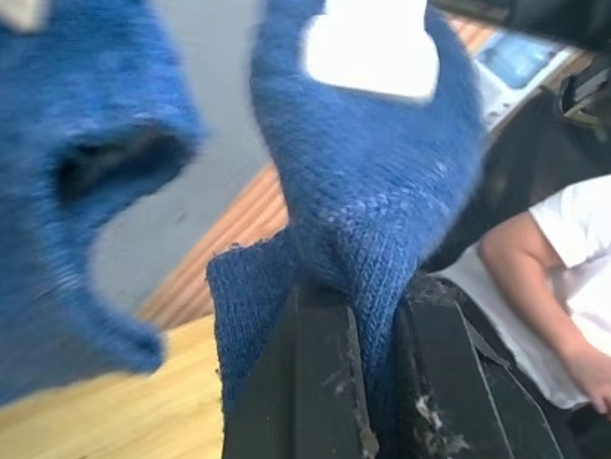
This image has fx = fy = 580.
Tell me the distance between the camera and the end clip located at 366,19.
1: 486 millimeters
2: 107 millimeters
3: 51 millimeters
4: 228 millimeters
2
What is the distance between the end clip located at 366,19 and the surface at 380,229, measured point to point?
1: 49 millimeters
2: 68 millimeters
1
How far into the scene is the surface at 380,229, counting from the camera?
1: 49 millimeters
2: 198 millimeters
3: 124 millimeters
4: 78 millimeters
4
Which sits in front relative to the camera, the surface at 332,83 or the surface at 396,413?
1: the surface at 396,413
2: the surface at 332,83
1
